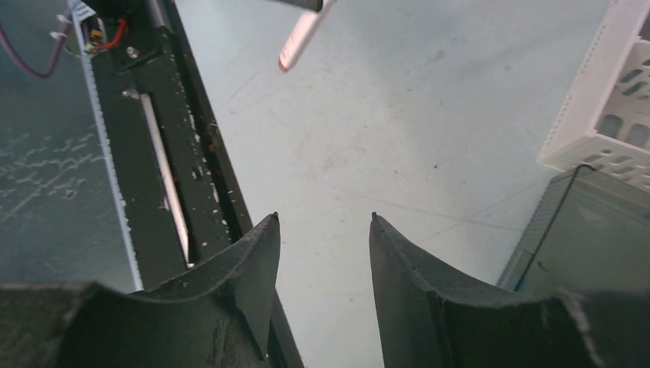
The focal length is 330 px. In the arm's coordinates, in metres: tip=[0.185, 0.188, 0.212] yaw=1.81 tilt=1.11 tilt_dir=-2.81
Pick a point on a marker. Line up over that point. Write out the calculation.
Marker: pixel (310, 19)
Where the gripper would land: (363, 240)
Gap right in the image ≈ -0.012 m
Gap up in the image ≈ 0.120 m
Image right, in the arm's axes = (cos(yaw), sin(yaw)) = (cos(1.81), sin(1.81)) = (-0.237, 0.972)
Image up, in the arm's axes = (-sin(yaw), cos(yaw)) = (-0.972, -0.237)
Move = gap right × image right + gap up × image up = -0.012 × (-0.237, 0.972) + 0.120 × (-0.972, -0.237) = (-0.114, -0.040) m
New position = tip + move = (0.185, 0.188) + (-0.114, -0.040) = (0.071, 0.148) m
Length of the move = √((-0.114)² + (-0.040)²) = 0.121 m
Lined up to begin with (within 0.02 m)? 0.121 ≥ 0.02, so no
